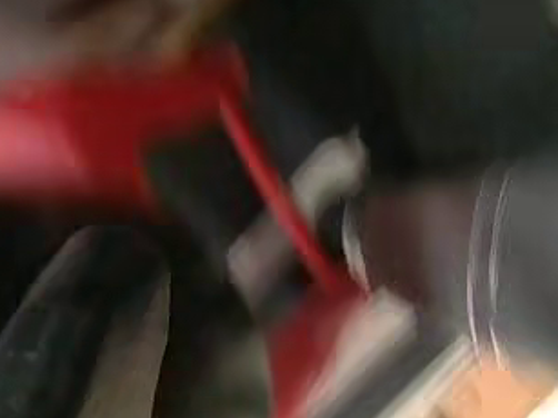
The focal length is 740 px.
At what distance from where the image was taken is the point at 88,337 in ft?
0.228

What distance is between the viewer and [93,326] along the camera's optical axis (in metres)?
0.071

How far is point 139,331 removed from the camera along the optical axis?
0.082 m

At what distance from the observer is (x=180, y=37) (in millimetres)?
858

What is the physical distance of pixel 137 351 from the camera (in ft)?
0.269

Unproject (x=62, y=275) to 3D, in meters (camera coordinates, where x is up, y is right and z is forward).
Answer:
(-0.007, -0.023, 0.082)

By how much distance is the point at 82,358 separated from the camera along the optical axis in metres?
0.067

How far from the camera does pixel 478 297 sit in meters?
0.296

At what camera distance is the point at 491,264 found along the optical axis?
0.285 metres

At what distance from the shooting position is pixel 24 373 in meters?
0.066
